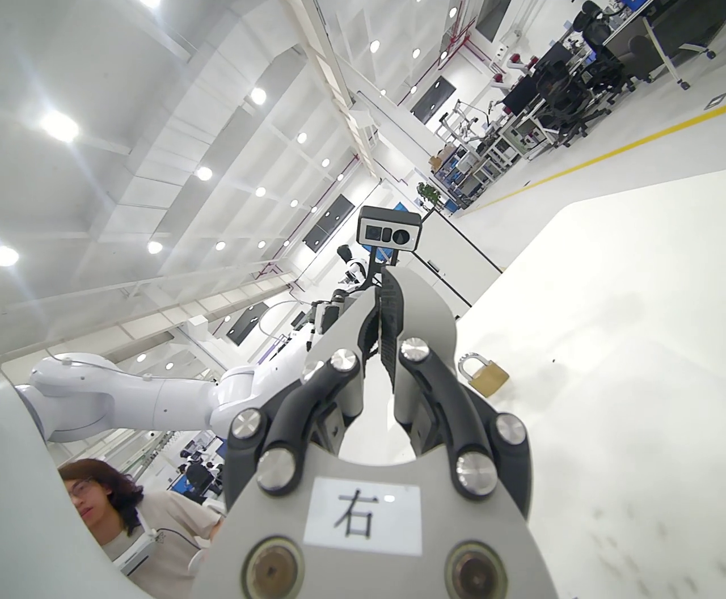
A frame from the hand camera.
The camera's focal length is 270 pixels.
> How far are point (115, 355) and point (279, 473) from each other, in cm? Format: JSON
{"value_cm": 578.3}
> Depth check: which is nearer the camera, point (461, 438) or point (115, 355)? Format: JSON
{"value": "point (461, 438)"}
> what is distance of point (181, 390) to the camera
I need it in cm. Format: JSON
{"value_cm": 48.8}
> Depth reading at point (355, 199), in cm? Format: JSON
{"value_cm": 695.9}
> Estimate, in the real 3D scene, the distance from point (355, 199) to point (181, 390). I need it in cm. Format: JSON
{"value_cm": 689.7}
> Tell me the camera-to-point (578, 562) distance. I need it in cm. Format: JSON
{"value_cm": 16.3}
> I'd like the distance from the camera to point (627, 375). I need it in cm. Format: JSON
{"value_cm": 22.7}
